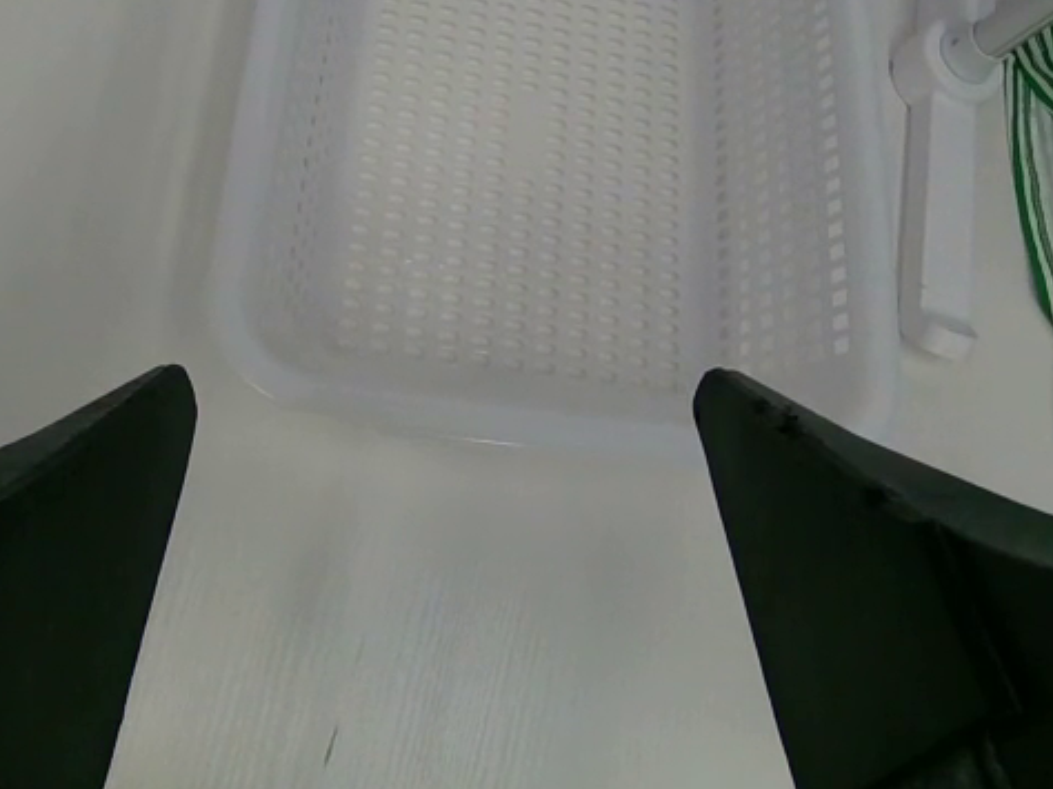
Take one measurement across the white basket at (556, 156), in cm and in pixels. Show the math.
True span ~ 26.8 cm
Edge pixels: (243, 96), (874, 96)
Span in the image = 874 - 243 = 631 px
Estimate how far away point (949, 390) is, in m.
0.459
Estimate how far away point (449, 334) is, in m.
0.411
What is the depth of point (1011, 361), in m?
0.473
